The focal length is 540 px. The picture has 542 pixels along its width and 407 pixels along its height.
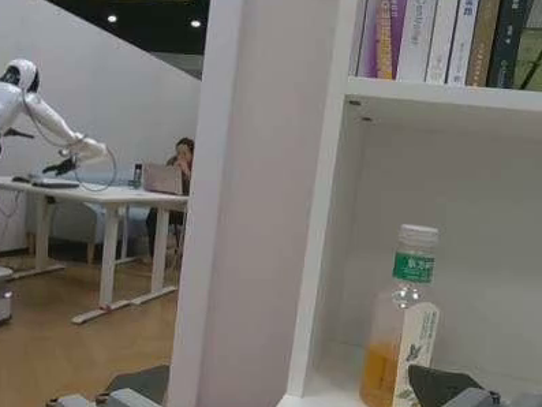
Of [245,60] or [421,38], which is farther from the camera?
[245,60]

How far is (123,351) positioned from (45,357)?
0.377 meters

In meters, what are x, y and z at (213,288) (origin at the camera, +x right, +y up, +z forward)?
(-0.094, -0.140, 0.869)

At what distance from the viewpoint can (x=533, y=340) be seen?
73.2 cm

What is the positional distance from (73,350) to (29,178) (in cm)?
137.7

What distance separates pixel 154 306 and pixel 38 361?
3.951ft

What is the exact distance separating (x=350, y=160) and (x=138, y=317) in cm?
288.0

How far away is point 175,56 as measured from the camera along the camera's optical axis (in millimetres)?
6458

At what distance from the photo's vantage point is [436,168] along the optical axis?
76.3cm

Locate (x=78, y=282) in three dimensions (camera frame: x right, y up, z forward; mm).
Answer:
(-1438, -586, 3940)

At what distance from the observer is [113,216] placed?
3.116m

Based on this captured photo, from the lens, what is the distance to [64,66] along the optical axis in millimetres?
4930

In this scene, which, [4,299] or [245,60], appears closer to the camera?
[245,60]

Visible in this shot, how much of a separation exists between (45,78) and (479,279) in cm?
469.3

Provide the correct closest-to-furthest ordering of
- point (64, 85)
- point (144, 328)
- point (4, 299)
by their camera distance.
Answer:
point (4, 299), point (144, 328), point (64, 85)

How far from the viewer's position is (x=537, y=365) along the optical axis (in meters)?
0.730

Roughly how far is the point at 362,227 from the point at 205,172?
10.26 inches

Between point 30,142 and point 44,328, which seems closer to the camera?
point 44,328

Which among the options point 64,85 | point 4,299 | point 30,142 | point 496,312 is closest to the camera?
point 496,312

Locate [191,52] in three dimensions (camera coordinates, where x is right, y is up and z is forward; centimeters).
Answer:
(-92.8, 174.8, 641.9)

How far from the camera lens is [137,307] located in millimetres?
3489

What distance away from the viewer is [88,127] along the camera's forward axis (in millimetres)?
5263

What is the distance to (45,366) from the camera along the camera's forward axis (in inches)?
92.65
